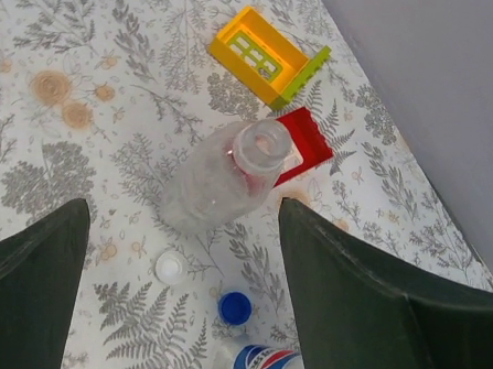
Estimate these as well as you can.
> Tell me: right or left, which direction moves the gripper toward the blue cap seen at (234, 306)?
Right
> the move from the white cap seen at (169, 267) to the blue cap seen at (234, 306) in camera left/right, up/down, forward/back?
2.5 in to the right, 1.4 in down, 0.3 in back
